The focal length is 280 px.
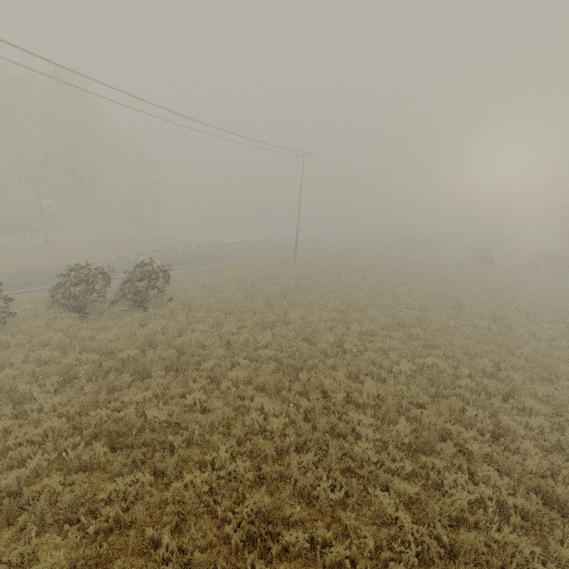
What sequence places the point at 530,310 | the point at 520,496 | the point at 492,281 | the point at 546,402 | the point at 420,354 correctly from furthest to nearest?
the point at 492,281 → the point at 530,310 → the point at 420,354 → the point at 546,402 → the point at 520,496

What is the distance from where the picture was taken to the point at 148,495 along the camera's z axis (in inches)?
217

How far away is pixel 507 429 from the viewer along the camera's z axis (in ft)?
25.2

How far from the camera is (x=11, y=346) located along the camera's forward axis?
10711mm

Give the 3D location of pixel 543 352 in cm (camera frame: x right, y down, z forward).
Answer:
(1161, 305, 1275)

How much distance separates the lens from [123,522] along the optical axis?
5148 mm

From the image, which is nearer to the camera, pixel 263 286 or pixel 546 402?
pixel 546 402

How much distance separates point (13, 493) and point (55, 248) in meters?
33.0

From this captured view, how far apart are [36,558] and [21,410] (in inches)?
181

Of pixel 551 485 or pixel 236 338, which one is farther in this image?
pixel 236 338

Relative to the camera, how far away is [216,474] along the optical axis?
6.04 meters

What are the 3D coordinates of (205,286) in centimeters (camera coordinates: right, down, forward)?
(-563, 16, 2038)

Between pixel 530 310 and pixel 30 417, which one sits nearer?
pixel 30 417

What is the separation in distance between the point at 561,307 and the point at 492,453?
2015 cm

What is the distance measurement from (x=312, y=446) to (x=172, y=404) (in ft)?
13.7

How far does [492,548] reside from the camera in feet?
16.4

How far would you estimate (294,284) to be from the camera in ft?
71.9

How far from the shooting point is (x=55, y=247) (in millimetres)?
32375

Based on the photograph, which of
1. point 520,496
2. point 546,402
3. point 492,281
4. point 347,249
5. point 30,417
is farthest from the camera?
point 347,249
